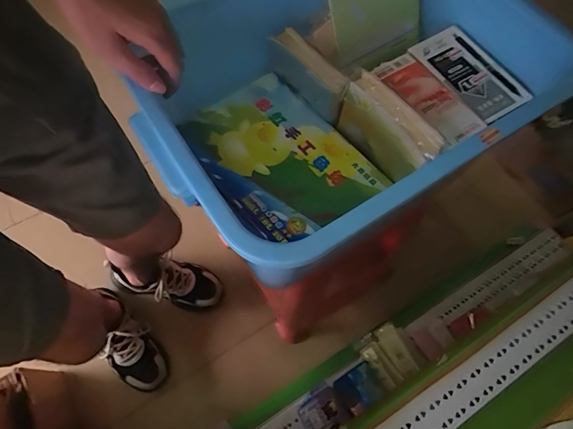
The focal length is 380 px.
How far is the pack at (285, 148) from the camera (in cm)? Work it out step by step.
Edge pixels: (242, 88), (330, 223)
Actual size across the view ≈ 22.2 cm
Apparent size = √((330 - 242)² + (223 - 88)²) = 161 px
Distance = focal length × actual size / apparent size = 380 × 22.2 / 161 = 52.4 cm
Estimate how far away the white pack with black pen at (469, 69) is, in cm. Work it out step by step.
Edge pixels: (430, 36), (510, 111)
Actual size across the view ≈ 14.2 cm
Apparent size = √((510 - 430)² + (111 - 36)²) = 110 px
Distance = focal length × actual size / apparent size = 380 × 14.2 / 110 = 49.1 cm
